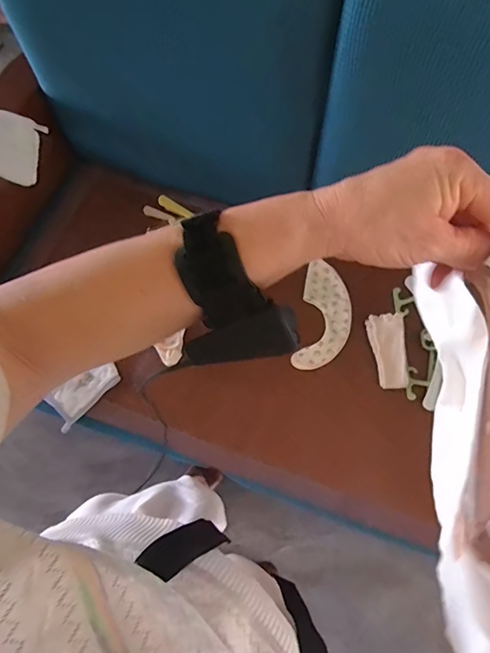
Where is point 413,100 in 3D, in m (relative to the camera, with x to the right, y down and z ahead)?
(0.261, -0.350, 0.678)

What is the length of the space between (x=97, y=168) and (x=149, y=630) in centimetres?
78.4

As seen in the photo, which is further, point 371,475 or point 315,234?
point 371,475

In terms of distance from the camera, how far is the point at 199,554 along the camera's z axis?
13.76 inches

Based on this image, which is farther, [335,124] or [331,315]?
[331,315]

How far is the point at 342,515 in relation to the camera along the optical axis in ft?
2.458

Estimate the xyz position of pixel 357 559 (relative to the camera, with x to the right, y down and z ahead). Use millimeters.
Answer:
(254, 527, 989)

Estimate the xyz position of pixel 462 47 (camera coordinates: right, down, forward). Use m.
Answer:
(0.314, -0.403, 0.632)

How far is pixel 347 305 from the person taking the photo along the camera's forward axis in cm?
80.0

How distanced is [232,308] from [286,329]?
0.114ft

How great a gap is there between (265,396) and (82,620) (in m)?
0.588

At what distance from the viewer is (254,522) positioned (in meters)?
1.030

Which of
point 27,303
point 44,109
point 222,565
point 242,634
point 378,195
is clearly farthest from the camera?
point 44,109

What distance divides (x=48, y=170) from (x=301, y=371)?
1.841 ft

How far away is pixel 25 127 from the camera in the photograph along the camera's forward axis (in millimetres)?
688

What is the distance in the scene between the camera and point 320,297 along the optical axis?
2.639 feet

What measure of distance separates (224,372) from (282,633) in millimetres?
470

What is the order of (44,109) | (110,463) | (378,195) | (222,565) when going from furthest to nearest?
(110,463), (44,109), (222,565), (378,195)

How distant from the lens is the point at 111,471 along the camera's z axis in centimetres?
104.3

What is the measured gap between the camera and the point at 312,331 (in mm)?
777

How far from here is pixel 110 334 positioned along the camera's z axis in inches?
10.53

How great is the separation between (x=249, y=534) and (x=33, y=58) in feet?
3.340

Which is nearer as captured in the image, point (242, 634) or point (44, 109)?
point (242, 634)
